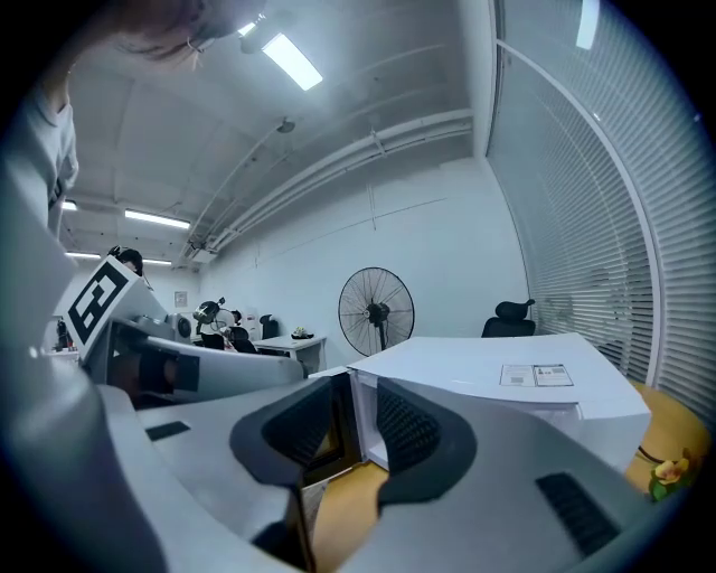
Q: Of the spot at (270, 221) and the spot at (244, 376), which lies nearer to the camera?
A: spot at (244, 376)
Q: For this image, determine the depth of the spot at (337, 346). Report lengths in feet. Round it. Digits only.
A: 7
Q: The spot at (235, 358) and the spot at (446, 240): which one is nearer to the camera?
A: spot at (235, 358)
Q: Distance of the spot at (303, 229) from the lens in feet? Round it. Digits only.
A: 8
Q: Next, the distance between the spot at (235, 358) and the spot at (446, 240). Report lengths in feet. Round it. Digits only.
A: 6
